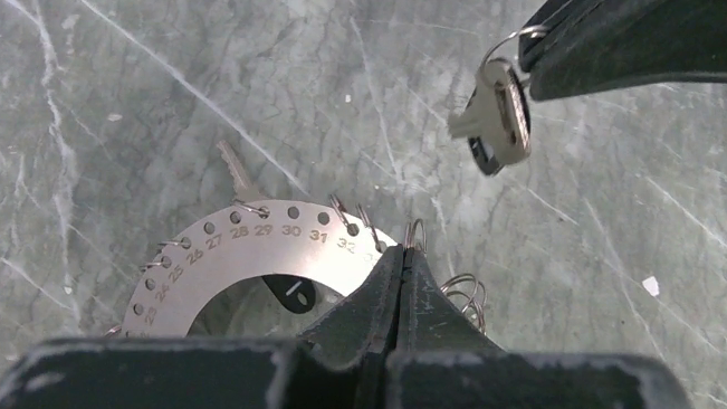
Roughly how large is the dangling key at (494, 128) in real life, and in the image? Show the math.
Actual span ≈ 2.0 cm
Edge pixels: (475, 86), (512, 164)
Span in pixels = √((512 − 475)² + (164 − 86)²) = 86 px
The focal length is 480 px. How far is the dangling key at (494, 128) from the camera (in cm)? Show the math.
Depth = focal length × actual span / span in pixels = 480 × 2.0 / 86 = 11.2 cm
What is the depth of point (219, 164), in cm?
22.4
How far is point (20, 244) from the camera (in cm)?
20.2
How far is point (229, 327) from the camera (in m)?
0.208
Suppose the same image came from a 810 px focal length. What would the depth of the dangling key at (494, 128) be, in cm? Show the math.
Depth = focal length × actual span / span in pixels = 810 × 2.0 / 86 = 18.8 cm
